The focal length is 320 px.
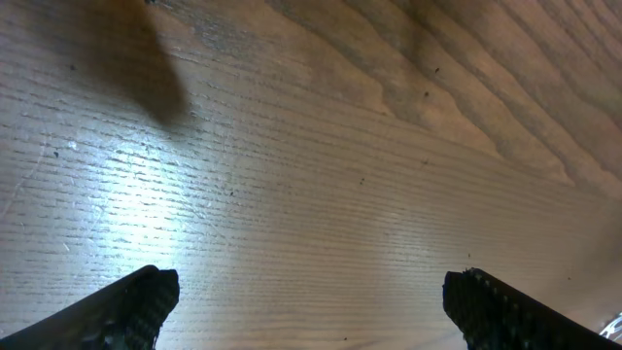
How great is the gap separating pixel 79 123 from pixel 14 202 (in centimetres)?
3.9

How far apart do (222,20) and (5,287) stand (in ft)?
0.45

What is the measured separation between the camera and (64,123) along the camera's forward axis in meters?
0.10

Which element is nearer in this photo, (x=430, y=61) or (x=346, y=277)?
(x=430, y=61)

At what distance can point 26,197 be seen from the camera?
11.2cm

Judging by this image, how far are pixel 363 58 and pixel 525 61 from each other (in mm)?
94

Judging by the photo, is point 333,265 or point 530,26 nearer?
point 530,26

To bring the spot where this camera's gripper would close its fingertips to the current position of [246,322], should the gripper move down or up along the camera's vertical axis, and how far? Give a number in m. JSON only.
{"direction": "down", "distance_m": 0.057}

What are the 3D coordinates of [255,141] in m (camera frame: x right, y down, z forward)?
(-0.024, -0.014, 0.131)

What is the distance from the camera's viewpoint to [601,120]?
212 millimetres

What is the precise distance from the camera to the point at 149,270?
92mm

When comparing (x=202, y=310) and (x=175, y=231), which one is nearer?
(x=175, y=231)

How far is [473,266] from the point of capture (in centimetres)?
26.0

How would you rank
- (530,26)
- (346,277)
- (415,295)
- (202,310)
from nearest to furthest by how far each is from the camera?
(530,26), (202,310), (346,277), (415,295)

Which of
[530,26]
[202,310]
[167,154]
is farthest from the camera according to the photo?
[202,310]

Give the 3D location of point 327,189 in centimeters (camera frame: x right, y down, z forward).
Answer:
(0.7, 0.7, 15.9)

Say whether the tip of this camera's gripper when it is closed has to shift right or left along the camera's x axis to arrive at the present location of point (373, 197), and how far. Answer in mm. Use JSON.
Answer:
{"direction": "right", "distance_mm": 34}

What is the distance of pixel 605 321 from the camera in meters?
0.54

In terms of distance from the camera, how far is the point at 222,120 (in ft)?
0.40

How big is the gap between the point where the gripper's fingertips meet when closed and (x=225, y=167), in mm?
64

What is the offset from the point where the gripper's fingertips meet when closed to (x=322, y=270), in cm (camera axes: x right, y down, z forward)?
(0.6, 2.4, 9.7)

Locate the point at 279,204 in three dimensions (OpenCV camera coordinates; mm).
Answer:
(-16, 14, 153)

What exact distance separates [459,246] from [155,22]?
23.2 cm

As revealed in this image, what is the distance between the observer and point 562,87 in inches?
7.12

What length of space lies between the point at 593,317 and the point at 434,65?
1.948 ft

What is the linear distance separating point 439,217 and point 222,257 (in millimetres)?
138

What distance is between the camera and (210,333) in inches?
7.37
